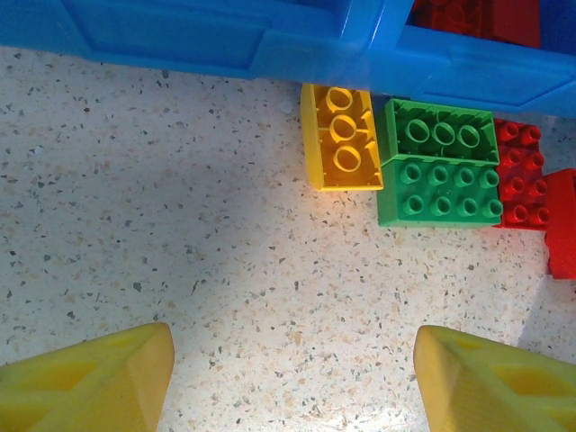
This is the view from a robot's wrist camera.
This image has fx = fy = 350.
Which side of the small green brick at <427, 193>, right or left in the camera view, faces away from the yellow lego at <338, 130>? right
Rotating the image by a full turn, which half holds the small green brick at <427, 193>, right or left? right
